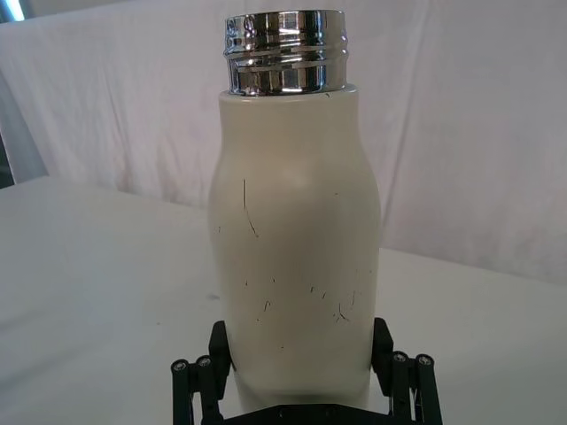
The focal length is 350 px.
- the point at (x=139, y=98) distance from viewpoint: 62 centimeters
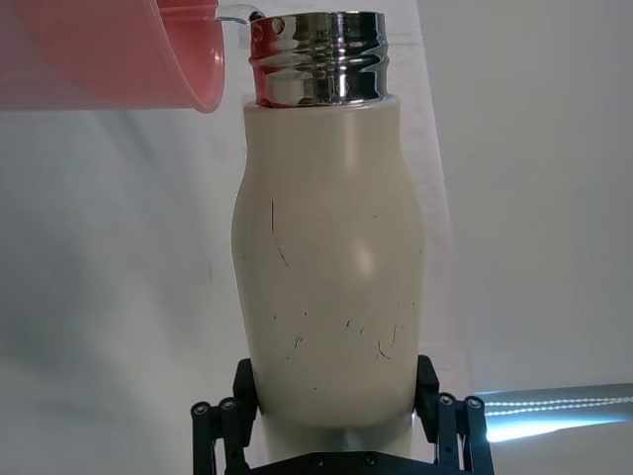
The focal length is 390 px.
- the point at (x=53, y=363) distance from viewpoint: 16 centimeters
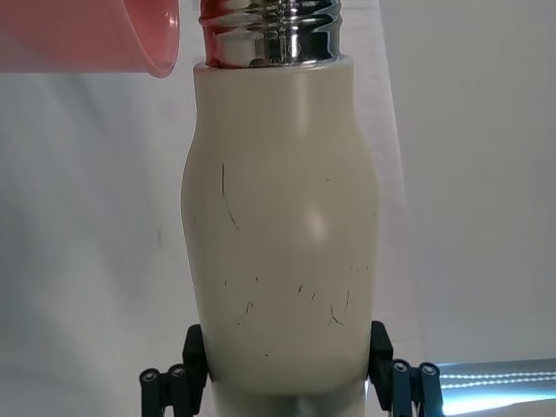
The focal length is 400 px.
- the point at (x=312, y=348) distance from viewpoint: 14 centimeters
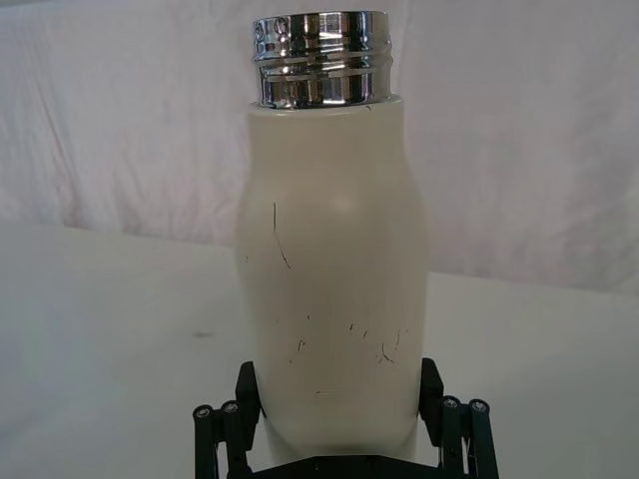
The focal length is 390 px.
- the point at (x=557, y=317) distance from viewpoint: 36 centimeters
